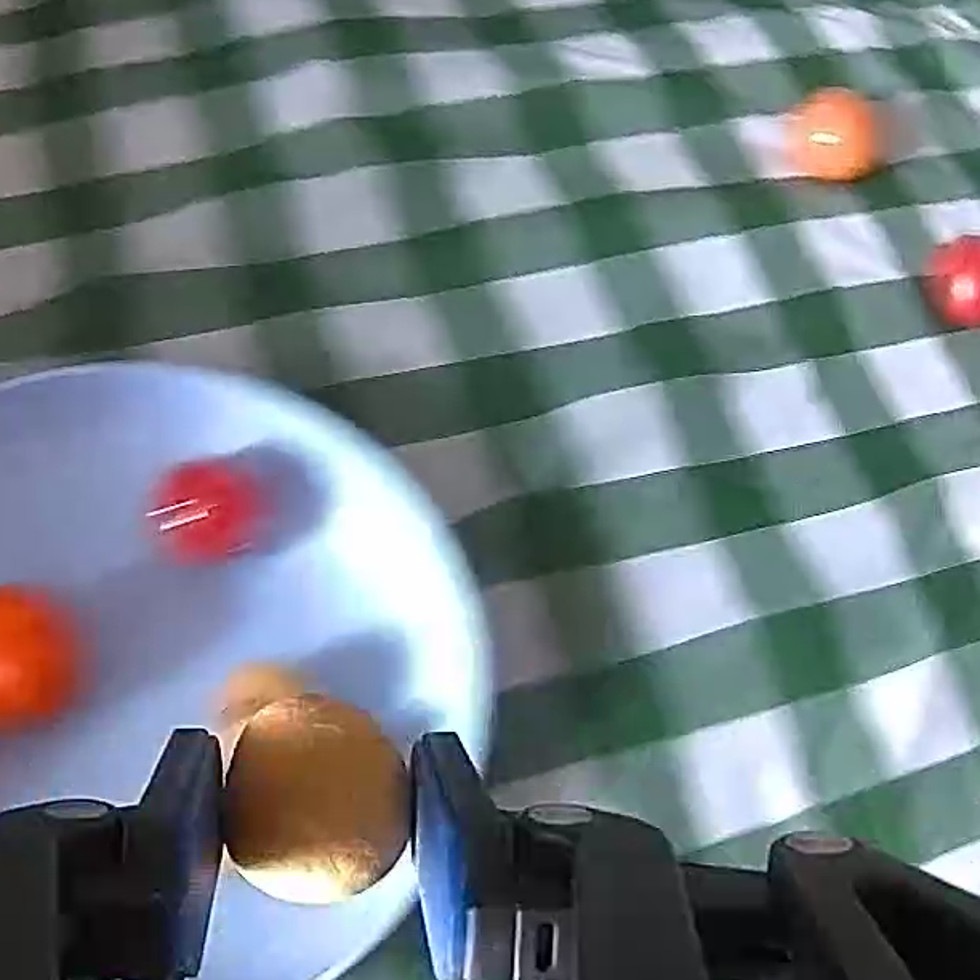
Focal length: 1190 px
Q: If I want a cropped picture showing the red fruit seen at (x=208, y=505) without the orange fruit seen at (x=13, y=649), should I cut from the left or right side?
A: left
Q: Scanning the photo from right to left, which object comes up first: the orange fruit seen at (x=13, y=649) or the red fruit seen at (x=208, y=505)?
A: the red fruit
